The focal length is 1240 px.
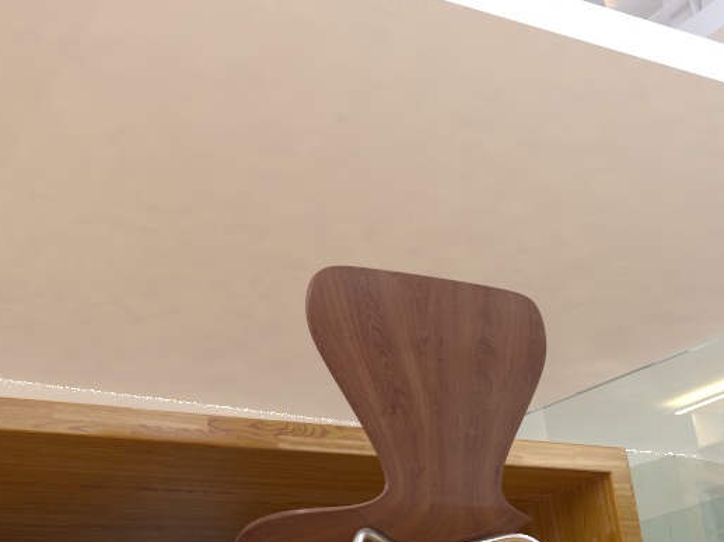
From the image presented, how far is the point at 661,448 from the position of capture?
2.33 m

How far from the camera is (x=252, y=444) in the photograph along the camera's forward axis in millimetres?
1863

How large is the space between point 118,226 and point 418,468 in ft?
17.4

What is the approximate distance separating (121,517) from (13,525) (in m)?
0.19

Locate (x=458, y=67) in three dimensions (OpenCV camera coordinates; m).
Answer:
(0.42, -0.90, 5.62)

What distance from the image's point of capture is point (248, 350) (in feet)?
27.5

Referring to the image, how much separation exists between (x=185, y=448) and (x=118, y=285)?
5.58 m

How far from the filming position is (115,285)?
7.27m

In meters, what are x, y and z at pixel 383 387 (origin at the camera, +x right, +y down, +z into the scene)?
(0.03, 0.15, 1.57)

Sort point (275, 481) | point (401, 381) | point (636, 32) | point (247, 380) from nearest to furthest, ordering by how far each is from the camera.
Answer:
point (401, 381) < point (275, 481) < point (636, 32) < point (247, 380)

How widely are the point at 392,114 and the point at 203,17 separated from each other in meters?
1.15

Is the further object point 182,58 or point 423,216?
point 423,216

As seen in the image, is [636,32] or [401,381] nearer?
[401,381]

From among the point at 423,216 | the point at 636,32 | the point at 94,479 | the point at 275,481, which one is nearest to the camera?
the point at 94,479

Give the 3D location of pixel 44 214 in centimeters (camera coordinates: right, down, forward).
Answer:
(-168, -30, 646)

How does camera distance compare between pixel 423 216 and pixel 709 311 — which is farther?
pixel 709 311

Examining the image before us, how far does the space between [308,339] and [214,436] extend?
6.48 m

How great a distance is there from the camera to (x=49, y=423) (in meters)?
1.69

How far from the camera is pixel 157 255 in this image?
23.0 feet

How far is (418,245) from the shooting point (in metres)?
7.20

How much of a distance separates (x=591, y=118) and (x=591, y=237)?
4.22 feet

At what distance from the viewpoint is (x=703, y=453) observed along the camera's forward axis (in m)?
2.26

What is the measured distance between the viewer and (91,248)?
684 cm
